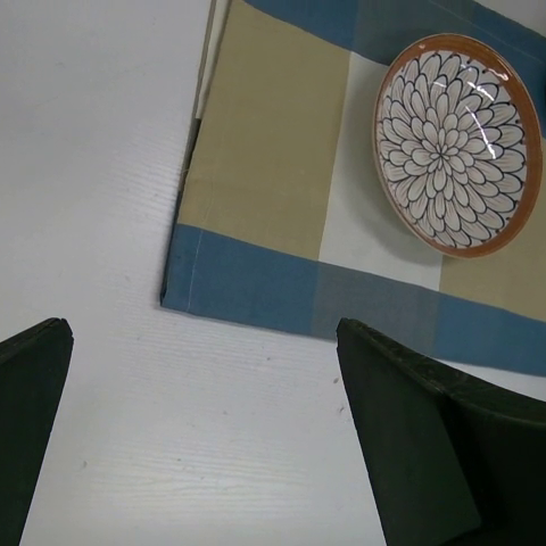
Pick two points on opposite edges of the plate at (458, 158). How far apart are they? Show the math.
True size ~ 20.5 cm
Edge pixels: (458, 35), (458, 256)
Size in the image = 256 - 35 = 221 px
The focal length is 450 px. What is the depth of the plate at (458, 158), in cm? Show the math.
Distance from the camera = focal length * true size / size in the image = 450 * 20.5 / 221 = 41.7 cm
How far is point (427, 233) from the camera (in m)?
0.403
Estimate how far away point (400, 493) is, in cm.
10.0
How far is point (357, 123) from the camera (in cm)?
40.3
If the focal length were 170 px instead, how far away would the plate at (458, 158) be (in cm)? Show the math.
Distance from the camera = focal length * true size / size in the image = 170 * 20.5 / 221 = 15.8 cm
